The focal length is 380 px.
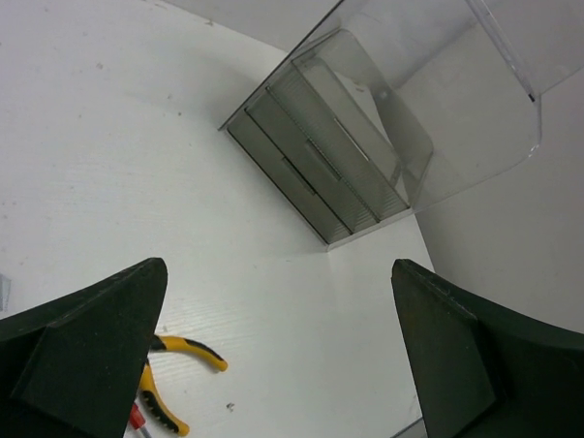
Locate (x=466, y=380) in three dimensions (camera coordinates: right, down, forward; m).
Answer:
(0.041, 0.038, 0.088)

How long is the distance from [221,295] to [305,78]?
10.85 inches

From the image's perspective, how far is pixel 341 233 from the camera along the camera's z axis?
22.27 inches

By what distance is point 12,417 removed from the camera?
69 mm

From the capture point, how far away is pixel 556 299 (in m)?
0.666

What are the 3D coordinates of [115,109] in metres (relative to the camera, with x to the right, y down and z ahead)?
(-0.209, -0.130, 0.448)

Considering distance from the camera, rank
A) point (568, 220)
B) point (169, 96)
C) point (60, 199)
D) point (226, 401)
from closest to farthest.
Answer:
1. point (60, 199)
2. point (226, 401)
3. point (169, 96)
4. point (568, 220)

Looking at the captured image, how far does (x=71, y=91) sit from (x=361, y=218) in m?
0.389

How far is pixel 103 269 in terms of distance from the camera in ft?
1.211

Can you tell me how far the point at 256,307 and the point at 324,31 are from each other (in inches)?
14.24

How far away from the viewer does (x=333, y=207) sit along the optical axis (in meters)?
0.545

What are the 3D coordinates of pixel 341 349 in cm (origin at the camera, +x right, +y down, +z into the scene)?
(7.0, 18.5, 53.4)

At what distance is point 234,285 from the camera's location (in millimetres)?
461

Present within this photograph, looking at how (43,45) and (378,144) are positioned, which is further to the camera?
(378,144)

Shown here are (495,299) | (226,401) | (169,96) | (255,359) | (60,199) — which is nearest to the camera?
(60,199)

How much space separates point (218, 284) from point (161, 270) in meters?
0.307

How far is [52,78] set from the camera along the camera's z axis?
0.412m

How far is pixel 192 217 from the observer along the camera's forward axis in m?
0.459

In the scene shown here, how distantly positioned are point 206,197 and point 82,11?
0.279 metres

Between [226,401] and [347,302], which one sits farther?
[347,302]

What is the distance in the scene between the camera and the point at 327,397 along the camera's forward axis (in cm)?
48.6

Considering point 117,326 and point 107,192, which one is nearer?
point 117,326

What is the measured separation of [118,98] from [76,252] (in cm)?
20.3
